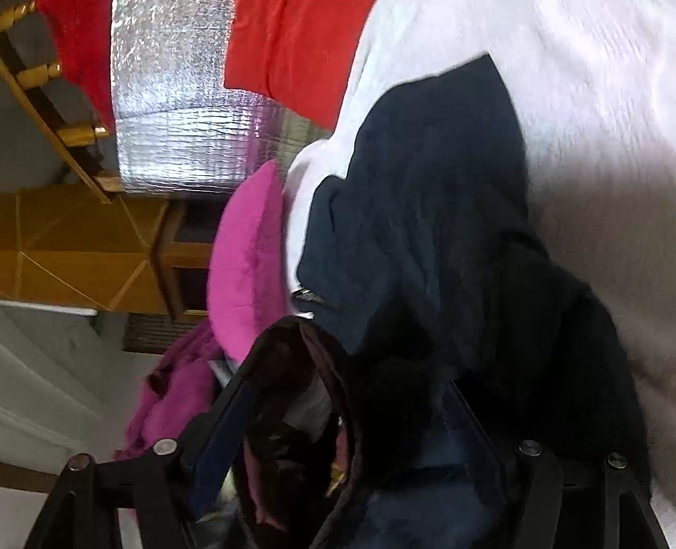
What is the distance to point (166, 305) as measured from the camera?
107.1 centimetres

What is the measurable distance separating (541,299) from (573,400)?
3.5 cm

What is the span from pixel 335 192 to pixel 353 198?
70 mm

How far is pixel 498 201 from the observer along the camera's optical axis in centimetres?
11.1

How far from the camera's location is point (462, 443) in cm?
8.0

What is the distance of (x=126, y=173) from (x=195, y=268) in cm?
39.7

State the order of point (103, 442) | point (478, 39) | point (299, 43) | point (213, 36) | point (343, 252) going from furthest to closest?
point (103, 442) > point (213, 36) > point (299, 43) > point (343, 252) > point (478, 39)

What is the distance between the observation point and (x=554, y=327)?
0.082 m

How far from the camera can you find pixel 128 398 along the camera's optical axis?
322.0 centimetres

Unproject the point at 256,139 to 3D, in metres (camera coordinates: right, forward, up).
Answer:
(-0.234, 0.858, 0.389)

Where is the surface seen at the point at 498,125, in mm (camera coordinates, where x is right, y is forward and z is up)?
(76, 131, 73)

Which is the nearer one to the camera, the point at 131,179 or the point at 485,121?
the point at 485,121

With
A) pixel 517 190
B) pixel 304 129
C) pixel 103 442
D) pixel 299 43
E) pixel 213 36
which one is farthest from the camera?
pixel 103 442

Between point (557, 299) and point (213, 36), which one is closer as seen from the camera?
point (557, 299)

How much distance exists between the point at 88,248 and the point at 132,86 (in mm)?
528

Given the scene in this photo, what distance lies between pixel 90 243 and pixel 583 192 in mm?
1180

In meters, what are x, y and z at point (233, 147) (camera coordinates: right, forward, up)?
(-0.303, 0.864, 0.373)

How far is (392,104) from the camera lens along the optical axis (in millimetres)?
200

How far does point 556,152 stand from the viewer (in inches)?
4.08

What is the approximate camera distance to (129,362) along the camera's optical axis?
11.745 feet

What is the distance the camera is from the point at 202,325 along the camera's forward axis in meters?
1.040

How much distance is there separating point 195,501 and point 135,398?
14.186 feet

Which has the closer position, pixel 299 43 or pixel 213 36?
pixel 299 43
